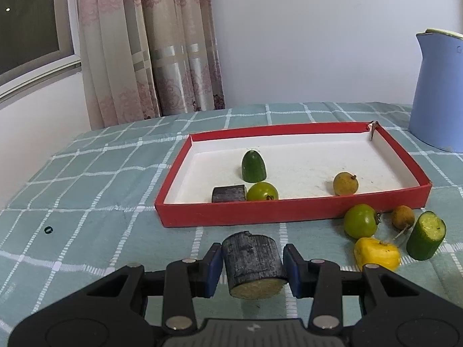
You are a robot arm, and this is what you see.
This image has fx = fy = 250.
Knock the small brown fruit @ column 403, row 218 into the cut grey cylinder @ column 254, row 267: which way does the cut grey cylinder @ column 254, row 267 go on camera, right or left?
left
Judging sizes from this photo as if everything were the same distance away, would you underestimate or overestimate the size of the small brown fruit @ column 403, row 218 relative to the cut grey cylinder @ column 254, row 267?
underestimate
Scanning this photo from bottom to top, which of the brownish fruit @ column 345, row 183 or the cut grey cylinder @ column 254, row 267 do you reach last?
the brownish fruit
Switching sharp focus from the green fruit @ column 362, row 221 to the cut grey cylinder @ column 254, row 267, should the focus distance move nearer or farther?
nearer
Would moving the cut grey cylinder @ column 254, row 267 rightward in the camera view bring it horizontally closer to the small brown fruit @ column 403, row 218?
yes
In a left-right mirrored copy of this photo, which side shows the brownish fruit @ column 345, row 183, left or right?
left
